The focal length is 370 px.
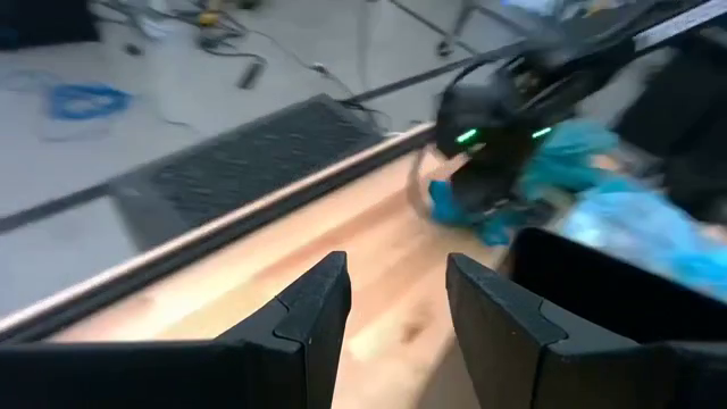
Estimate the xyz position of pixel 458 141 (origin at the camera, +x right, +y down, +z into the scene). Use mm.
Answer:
(96, -70, 386)

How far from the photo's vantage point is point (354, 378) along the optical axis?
386mm

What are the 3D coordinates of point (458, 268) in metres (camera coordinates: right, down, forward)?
(0.024, 0.016, 0.095)

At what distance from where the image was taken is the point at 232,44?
226.3cm

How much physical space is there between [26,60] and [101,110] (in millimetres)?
532

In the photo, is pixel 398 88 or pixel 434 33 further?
pixel 434 33

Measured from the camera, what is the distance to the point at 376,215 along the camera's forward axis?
1.765 feet

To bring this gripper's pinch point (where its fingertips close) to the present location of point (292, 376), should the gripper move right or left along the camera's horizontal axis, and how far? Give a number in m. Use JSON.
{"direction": "left", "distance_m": 0.021}

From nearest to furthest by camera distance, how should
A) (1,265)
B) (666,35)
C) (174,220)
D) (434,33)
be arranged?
(666,35)
(174,220)
(1,265)
(434,33)

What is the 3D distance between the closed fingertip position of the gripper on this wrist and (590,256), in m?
0.20

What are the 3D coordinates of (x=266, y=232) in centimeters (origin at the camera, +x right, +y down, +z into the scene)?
(-13.0, 3.2, 48.0)

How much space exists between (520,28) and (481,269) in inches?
104.57

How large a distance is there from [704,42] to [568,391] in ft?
3.36

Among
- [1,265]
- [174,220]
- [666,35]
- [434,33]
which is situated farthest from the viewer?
[434,33]

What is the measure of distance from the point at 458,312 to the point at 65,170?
1.82m

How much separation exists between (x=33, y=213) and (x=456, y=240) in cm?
152.3

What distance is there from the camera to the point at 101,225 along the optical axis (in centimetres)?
132.2

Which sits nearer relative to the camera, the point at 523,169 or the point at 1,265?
the point at 523,169

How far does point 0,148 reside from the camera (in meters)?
1.44

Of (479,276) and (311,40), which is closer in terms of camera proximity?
(479,276)

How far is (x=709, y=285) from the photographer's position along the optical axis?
0.42 m

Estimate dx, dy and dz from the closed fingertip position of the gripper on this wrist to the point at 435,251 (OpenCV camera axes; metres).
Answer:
(0.087, 0.042, 0.407)

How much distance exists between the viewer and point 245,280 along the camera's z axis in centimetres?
43.2

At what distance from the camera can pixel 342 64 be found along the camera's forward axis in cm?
237.0

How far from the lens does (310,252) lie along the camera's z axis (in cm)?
47.4

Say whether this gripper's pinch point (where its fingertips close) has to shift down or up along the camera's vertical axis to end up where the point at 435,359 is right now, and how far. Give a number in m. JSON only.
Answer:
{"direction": "down", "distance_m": 0.153}

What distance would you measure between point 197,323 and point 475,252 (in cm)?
37.1
